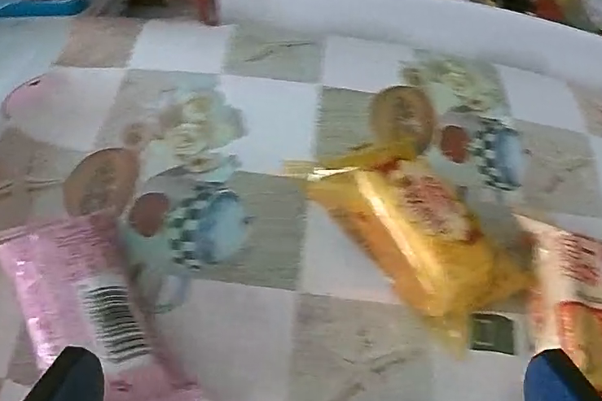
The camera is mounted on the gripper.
- the yellow packet seen at x=410, y=221 how wide
- ~46 mm
- Measure longest side of the yellow packet seen at x=410, y=221.
- ~86 mm
- What's the camera's distance to the pink packet seen at x=66, y=269?
- ~179 mm
